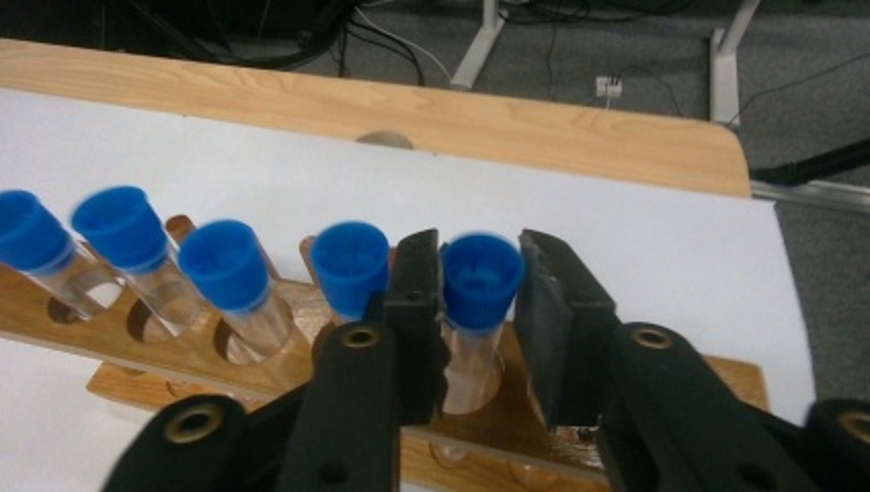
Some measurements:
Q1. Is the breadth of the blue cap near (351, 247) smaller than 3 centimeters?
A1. Yes.

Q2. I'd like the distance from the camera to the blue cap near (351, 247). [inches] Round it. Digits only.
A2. 3

